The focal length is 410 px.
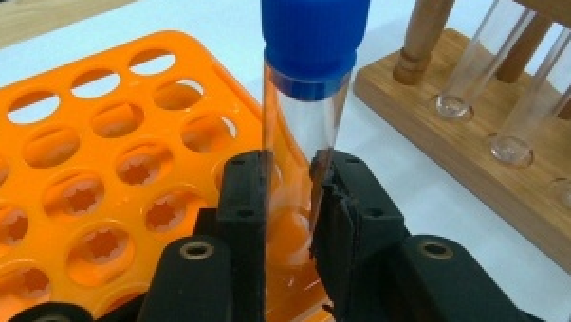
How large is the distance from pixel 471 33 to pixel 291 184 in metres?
0.227

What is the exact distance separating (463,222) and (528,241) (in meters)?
0.024

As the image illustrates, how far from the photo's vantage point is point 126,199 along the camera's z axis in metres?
0.115

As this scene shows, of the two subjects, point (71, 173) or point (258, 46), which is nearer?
point (71, 173)

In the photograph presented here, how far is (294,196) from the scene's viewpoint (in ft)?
0.252

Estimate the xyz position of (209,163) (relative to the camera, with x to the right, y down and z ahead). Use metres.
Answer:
(-0.023, 0.001, 0.125)

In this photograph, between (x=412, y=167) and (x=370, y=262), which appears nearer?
(x=370, y=262)

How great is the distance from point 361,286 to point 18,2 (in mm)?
347

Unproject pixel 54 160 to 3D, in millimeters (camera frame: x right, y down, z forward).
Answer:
(-74, 0, 125)

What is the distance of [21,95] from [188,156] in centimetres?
6.9

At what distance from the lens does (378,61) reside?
0.695 feet

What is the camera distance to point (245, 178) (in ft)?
0.298

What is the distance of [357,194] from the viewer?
0.082 m

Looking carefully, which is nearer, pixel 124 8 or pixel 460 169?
pixel 460 169

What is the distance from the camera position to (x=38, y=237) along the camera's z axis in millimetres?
105

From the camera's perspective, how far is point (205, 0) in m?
0.273

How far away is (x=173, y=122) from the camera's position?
0.441 feet
